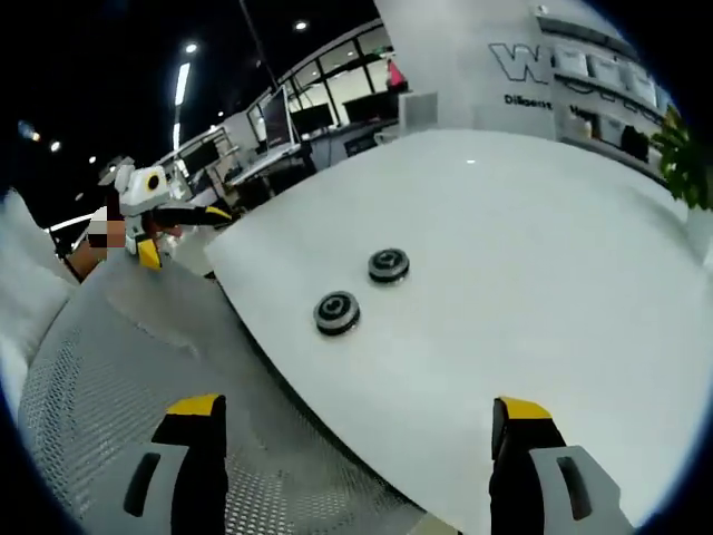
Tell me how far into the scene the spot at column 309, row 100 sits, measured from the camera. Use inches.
around 136.5 inches
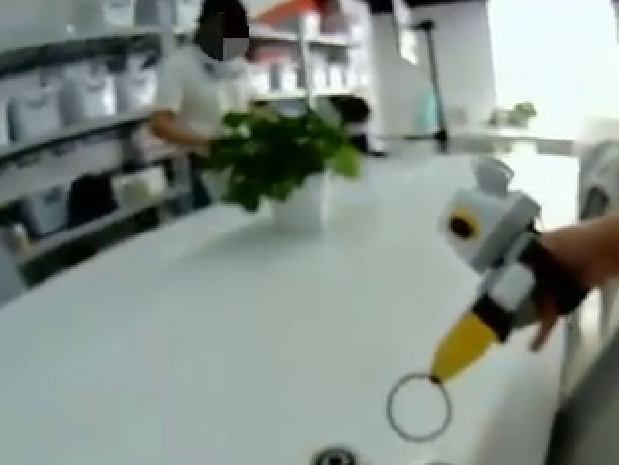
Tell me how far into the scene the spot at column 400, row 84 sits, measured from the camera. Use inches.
around 191.4 inches
